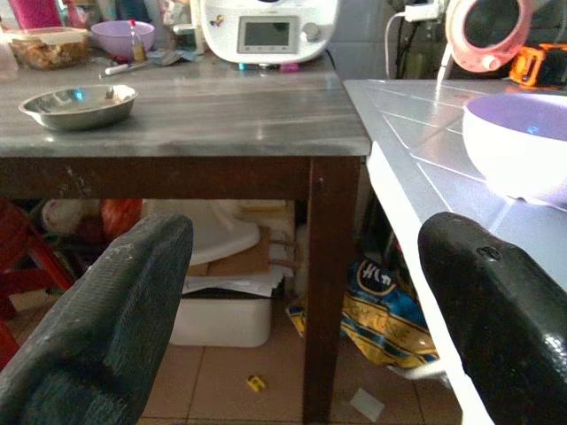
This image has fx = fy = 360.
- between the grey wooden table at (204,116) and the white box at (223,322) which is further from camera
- The white box.
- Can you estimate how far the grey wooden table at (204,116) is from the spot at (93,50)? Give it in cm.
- 55.7 cm.
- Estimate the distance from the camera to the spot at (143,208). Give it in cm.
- 107.2 cm.
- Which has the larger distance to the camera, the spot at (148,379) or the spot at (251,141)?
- The spot at (251,141).
